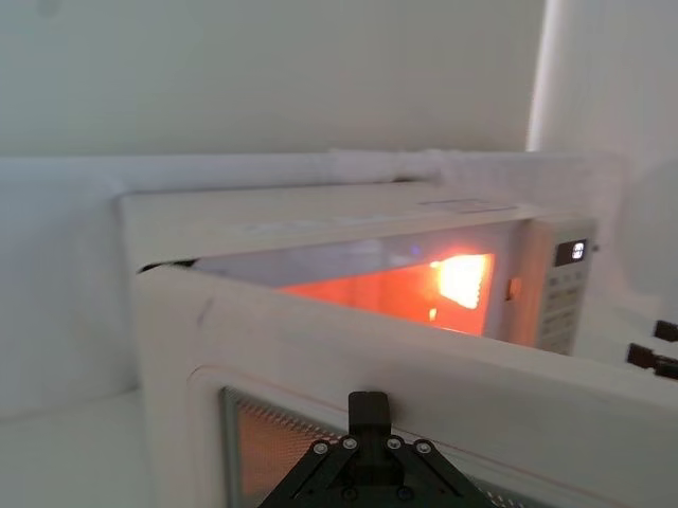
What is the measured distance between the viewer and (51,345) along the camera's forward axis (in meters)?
0.48

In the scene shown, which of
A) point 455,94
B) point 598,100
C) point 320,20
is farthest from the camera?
point 598,100

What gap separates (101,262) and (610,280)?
3.500 ft

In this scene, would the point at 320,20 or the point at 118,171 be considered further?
the point at 320,20

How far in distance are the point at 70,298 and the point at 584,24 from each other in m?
1.15

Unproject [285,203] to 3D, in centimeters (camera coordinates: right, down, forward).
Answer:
(-5.9, -5.2, 43.2)

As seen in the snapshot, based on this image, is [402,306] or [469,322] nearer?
[469,322]

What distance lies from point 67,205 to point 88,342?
6.50 inches

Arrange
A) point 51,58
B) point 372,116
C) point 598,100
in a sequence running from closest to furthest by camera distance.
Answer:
point 51,58, point 372,116, point 598,100

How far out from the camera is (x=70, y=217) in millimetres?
452

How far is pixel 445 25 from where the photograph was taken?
800mm

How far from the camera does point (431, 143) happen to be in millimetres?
857

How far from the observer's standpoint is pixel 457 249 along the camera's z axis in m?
0.37

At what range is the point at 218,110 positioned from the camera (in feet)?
1.94

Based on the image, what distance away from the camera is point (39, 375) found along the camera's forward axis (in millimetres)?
480

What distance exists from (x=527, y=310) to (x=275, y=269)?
0.28m

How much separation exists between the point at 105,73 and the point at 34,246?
22.7 cm

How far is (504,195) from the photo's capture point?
2.577 feet

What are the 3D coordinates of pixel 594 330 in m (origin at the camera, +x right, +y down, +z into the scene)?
(0.453, 0.138, 0.750)

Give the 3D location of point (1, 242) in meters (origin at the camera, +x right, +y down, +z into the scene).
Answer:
(-0.351, -0.012, 0.429)

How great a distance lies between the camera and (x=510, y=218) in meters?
0.40

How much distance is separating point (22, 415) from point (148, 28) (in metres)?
0.49

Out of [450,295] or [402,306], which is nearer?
[450,295]
